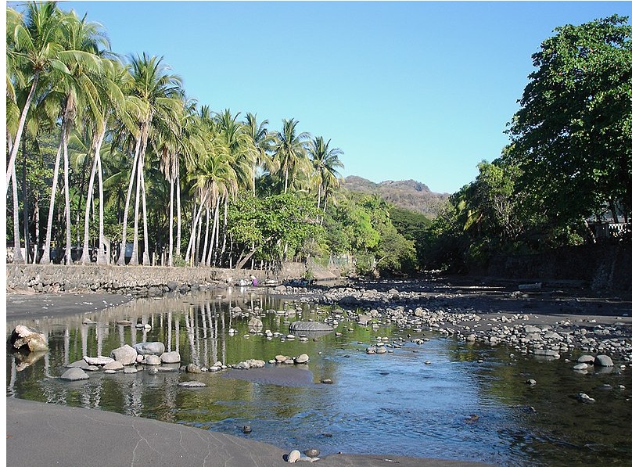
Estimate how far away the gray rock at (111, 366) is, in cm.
1178.1
